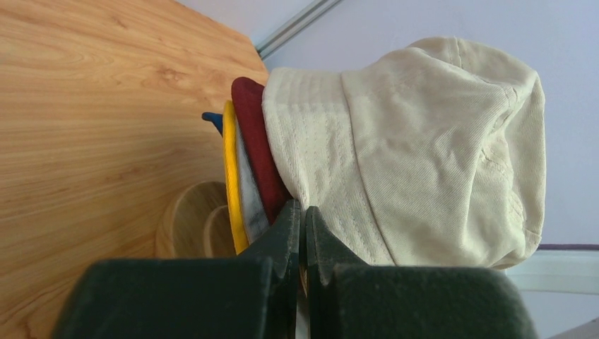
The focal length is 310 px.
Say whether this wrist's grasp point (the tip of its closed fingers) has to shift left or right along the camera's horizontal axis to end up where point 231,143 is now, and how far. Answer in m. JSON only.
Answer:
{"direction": "left", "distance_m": 0.037}

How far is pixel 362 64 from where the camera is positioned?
73.0 centimetres

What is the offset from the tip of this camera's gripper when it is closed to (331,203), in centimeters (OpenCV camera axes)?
(1.4, -0.3, 0.4)

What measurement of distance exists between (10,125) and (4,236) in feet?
0.246

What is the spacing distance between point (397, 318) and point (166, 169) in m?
0.295

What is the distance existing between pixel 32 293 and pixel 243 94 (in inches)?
6.17

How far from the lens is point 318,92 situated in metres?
0.177

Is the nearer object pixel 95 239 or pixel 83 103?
pixel 95 239

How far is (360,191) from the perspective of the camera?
6.17 inches

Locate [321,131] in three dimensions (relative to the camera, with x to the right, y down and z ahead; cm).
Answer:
(0.9, -2.2, 16.2)

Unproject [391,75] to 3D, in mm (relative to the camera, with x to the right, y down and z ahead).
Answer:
(53, -59, 185)

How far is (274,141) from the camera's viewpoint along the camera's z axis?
0.149 m

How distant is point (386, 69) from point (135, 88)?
252 mm

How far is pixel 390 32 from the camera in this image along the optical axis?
2.291 feet

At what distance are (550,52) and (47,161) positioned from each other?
82.7 cm

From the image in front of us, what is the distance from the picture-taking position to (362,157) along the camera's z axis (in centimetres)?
16.1

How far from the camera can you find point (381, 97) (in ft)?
0.583

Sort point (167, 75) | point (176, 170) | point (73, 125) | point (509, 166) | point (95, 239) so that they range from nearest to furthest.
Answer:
point (509, 166) → point (95, 239) → point (73, 125) → point (176, 170) → point (167, 75)

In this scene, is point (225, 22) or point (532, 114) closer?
point (532, 114)

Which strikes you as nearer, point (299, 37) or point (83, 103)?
point (83, 103)

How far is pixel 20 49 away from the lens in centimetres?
22.3

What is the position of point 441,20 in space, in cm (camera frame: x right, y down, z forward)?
(30.1, -33.5, 66.4)

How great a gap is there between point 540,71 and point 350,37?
1.350 ft

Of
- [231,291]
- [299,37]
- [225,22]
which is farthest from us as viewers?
[299,37]

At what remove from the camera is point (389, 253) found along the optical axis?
156 millimetres

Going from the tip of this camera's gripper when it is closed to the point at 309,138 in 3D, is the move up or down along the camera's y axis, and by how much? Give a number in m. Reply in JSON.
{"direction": "up", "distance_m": 0.036}

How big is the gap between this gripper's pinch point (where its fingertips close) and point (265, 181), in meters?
0.023
